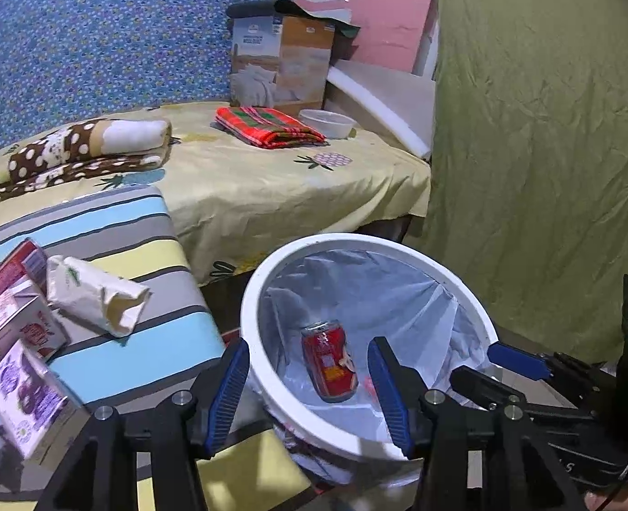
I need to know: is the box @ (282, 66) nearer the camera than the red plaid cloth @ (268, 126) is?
No
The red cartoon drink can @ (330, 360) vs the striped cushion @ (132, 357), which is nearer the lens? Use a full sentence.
Checking the red cartoon drink can @ (330, 360) against the striped cushion @ (132, 357), the one with less depth is the striped cushion.
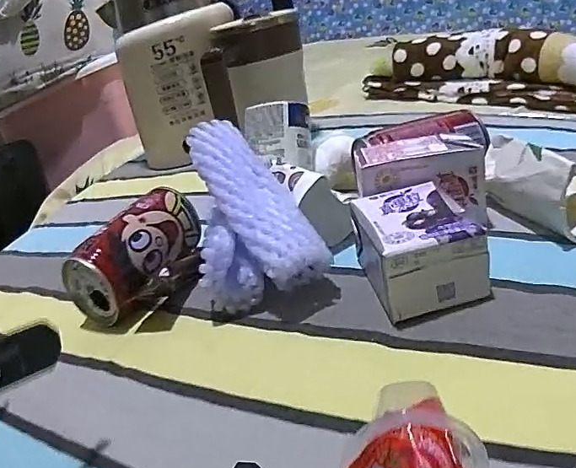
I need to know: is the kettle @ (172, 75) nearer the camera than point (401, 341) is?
No
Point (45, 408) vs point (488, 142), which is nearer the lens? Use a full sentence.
Checking point (45, 408) against point (488, 142), the one with less depth is point (45, 408).
